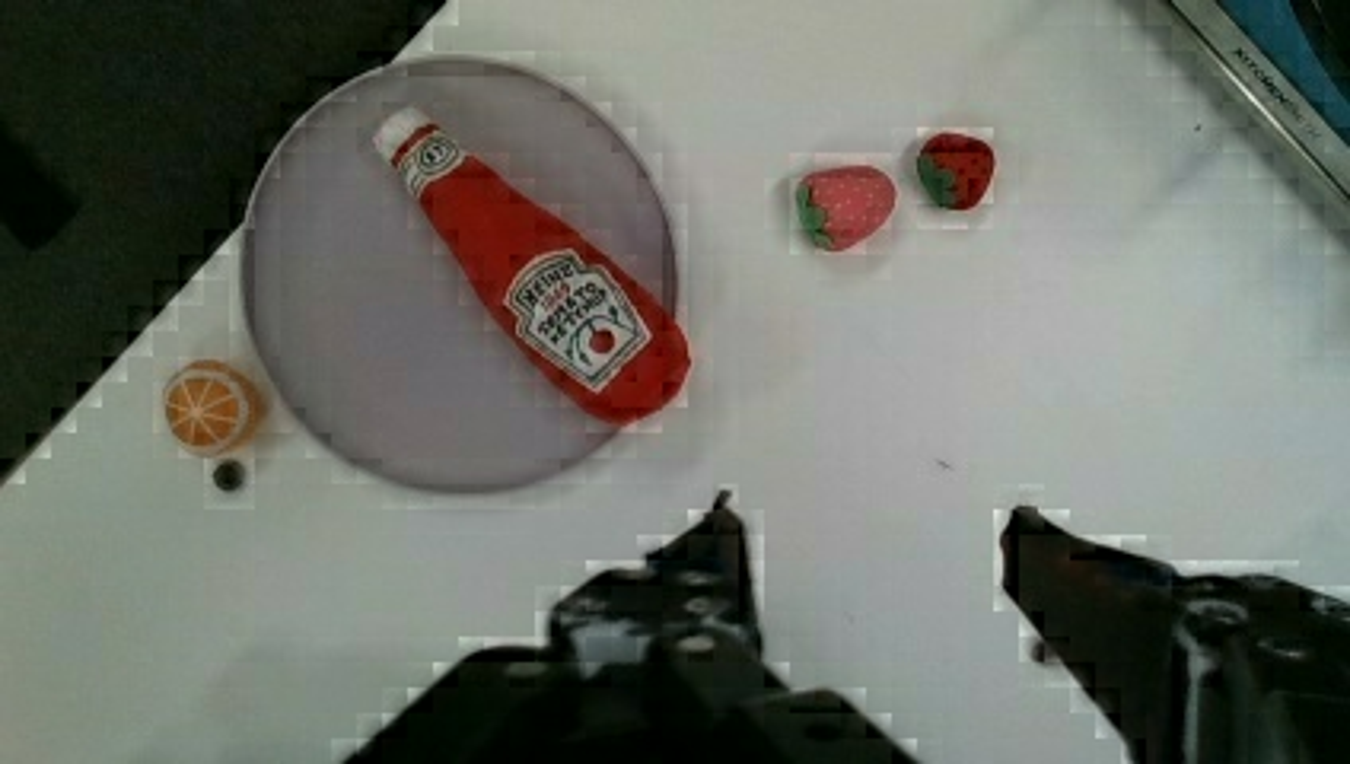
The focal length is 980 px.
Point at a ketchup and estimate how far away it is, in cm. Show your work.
Location: (587, 326)
Edges: (485, 303), (564, 224)
Apparent span = √((564 − 485)² + (303 − 224)²) = 112 px
True span ≈ 5.6 cm
Distance from the camera = focal length × true span / apparent span = 980 × 5.6 / 112 = 49.0 cm
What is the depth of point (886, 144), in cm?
56.4
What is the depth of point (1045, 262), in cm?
57.8
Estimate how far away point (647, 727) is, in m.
0.102
